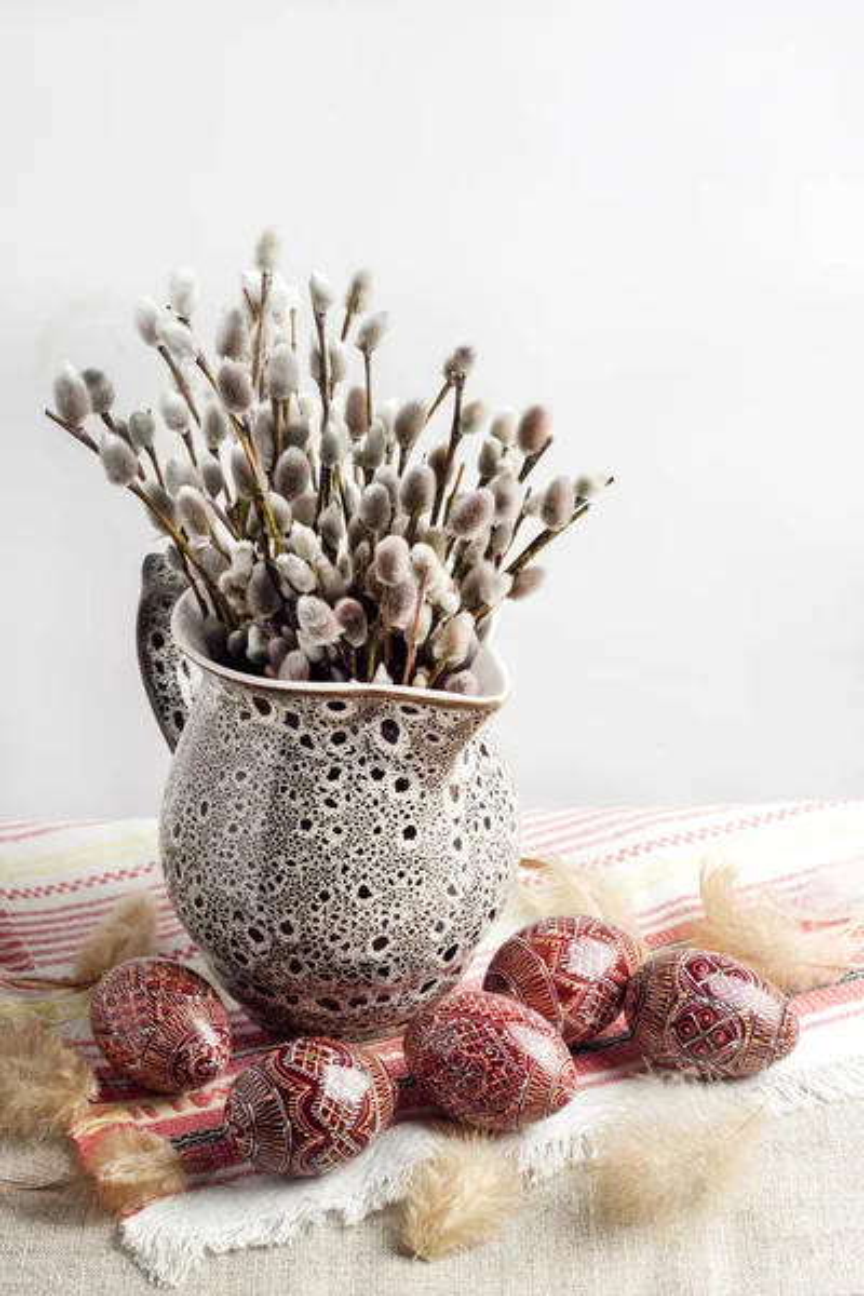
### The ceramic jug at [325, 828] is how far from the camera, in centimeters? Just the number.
81.6

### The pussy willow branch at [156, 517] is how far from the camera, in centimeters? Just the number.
80.3

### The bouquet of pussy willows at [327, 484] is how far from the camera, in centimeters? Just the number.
81.5

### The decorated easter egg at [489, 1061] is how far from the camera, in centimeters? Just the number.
80.7

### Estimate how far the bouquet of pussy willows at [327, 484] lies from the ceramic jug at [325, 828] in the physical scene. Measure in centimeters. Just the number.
11.0

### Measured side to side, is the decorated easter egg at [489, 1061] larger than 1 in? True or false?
true

